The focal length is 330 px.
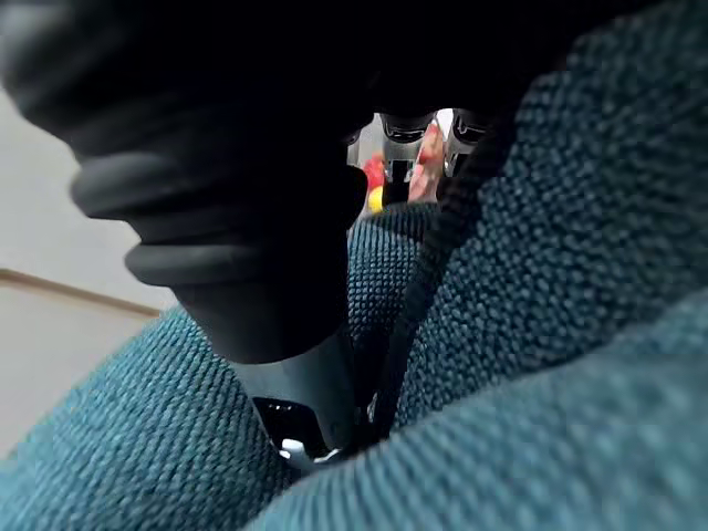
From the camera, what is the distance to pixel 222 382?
7.7cm

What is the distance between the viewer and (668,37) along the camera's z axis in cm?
4.1

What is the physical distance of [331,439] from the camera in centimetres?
7.7

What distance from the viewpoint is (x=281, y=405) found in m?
0.072

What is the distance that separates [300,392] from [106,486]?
39 millimetres

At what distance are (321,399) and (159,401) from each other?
0.035m

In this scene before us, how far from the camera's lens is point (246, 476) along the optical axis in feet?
0.231

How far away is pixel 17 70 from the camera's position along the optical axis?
4.0cm

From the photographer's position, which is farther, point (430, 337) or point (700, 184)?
point (430, 337)

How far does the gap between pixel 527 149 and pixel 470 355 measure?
0.038 m

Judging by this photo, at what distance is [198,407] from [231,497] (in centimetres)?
1.9

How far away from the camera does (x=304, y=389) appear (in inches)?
2.81

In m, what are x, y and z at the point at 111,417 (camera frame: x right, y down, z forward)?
(-0.050, 0.030, 0.071)

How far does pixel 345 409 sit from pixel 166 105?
6.7 centimetres

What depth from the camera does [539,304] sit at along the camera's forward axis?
57 millimetres

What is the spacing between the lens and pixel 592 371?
0.148ft

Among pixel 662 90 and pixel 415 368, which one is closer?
pixel 662 90

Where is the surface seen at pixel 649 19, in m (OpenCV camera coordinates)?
(0.039, -0.033, 0.041)

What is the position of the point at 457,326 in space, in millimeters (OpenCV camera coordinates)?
(22, 10, 66)

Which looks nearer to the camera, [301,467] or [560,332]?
[560,332]

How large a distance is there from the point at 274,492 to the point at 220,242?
55 millimetres
